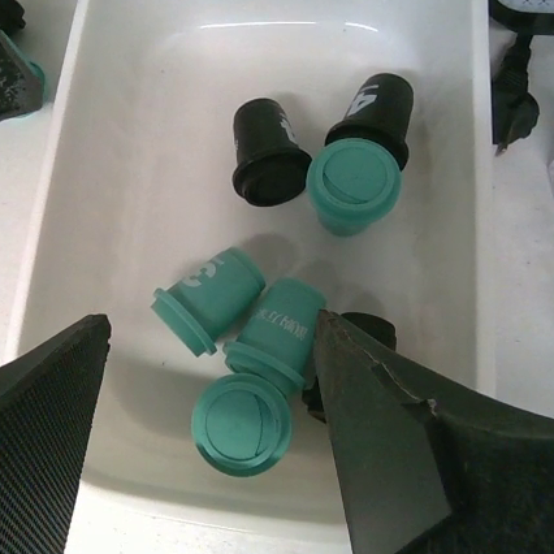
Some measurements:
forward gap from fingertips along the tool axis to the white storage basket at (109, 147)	11.7 centimetres
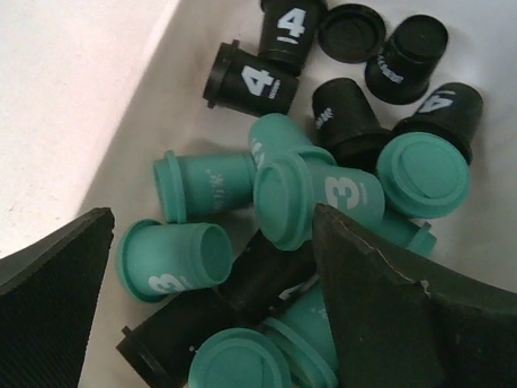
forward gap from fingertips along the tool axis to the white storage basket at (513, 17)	9.7 centimetres
